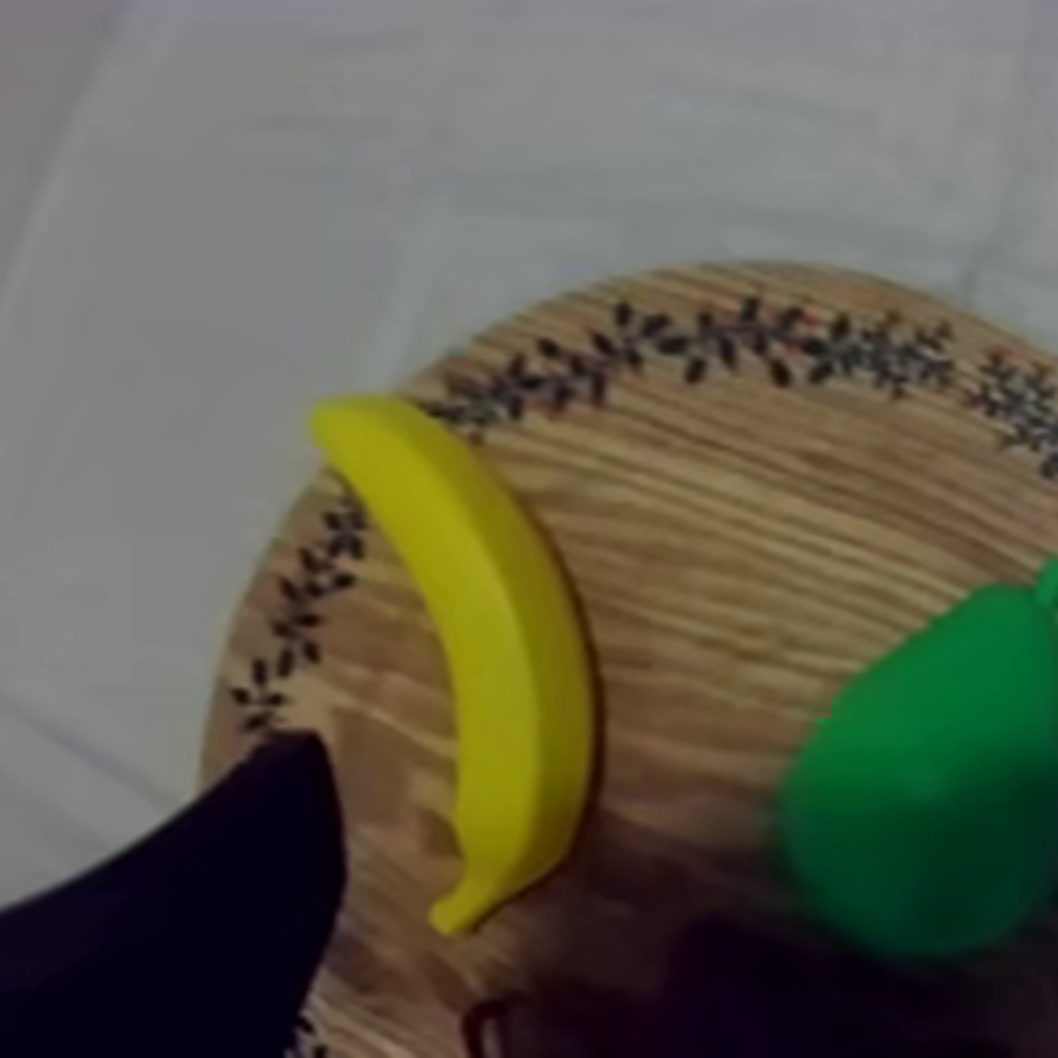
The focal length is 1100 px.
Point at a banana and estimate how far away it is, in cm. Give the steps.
Position in the image: (473, 553)
Opposite edges: (418, 407), (532, 880)
Size in pixels = √((532 - 418)² + (880 - 407)²) = 487 px
Physical size ≈ 13.6 cm
Depth = focal length × physical size / size in pixels = 1100 × 13.6 / 487 = 30.7 cm
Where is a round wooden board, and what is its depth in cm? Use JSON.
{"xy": [799, 454], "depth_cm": 30.1}
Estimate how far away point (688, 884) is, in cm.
29.0
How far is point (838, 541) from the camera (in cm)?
29.5
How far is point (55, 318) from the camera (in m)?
0.421
